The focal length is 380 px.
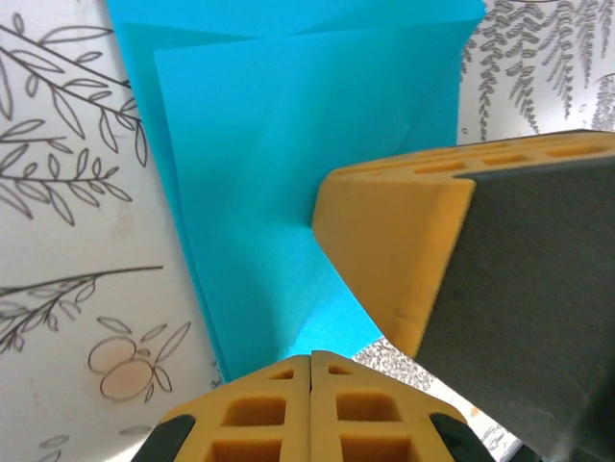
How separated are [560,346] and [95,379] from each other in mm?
85

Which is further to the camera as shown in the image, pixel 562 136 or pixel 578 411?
pixel 562 136

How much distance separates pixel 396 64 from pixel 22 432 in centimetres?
11.4

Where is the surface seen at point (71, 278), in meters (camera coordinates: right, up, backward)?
(-0.041, -0.008, -0.067)

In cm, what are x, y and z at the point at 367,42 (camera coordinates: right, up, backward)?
(1.5, 4.5, -9.0)

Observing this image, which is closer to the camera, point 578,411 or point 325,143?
point 578,411

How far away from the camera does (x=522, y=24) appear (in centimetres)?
13.0

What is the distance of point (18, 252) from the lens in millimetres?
61

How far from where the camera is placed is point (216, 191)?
0.253ft

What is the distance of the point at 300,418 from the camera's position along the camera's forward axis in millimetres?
63

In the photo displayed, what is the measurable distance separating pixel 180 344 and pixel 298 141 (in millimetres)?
53

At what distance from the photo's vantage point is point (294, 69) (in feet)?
0.262

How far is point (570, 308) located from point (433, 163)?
3.8cm

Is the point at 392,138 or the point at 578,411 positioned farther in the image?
the point at 392,138

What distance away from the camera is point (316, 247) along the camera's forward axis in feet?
0.323

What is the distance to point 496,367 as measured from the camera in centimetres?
6.6

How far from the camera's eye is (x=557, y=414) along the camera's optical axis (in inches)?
2.52

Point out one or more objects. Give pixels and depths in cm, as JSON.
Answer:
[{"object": "folded paper", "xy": [259, 144], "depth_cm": 7.9}]
